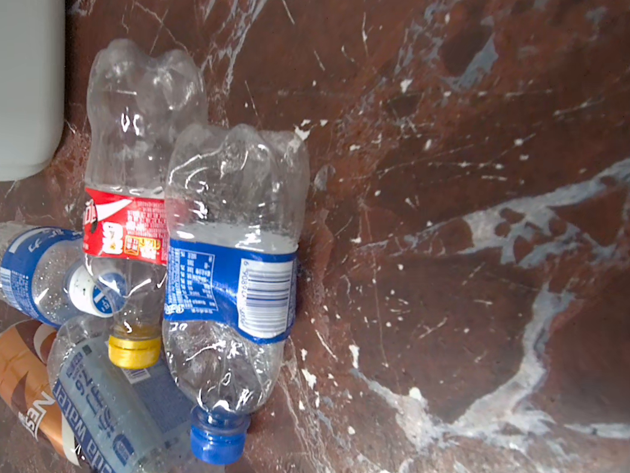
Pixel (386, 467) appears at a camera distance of 7.2 in.
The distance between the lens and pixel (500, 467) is 6.4 in.
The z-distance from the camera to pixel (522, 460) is 6.3 in.
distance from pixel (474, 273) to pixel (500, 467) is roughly 2.7 in
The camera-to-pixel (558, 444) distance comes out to 6.1 in.
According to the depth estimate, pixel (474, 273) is 6.6 in from the camera.
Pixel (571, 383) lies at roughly 6.0 in from the camera.
